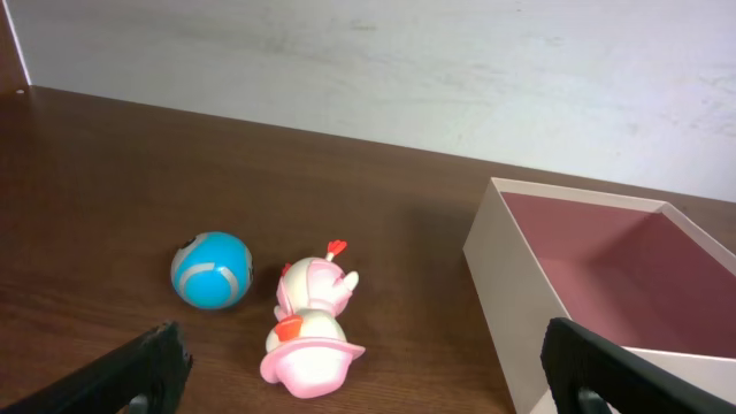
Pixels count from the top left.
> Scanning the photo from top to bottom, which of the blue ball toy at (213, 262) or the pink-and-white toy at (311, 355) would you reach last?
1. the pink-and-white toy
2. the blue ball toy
1
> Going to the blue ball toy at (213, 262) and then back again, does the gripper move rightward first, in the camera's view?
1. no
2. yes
1
